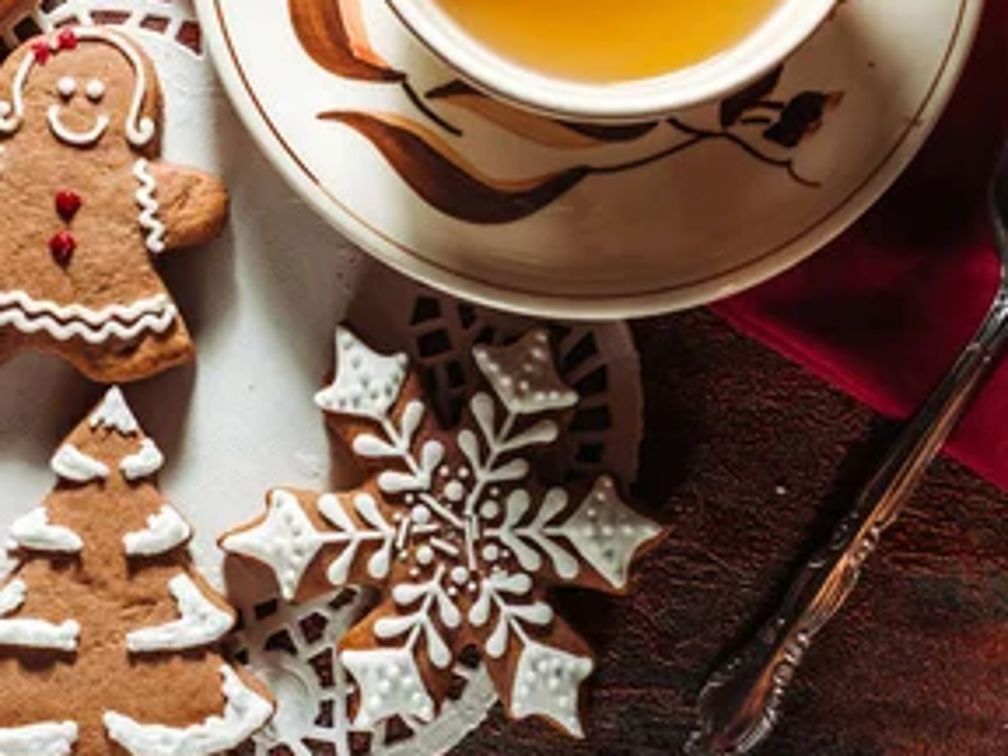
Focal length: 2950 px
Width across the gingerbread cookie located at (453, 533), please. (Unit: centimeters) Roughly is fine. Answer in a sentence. In reality, the gingerbread cookie located at (453, 533) is 8 cm wide.
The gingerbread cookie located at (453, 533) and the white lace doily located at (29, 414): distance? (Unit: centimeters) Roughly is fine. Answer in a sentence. The straight-line distance between the gingerbread cookie located at (453, 533) and the white lace doily located at (29, 414) is 8 cm.
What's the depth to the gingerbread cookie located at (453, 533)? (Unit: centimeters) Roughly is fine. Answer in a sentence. The distance between the lens and the gingerbread cookie located at (453, 533) is 52 cm.
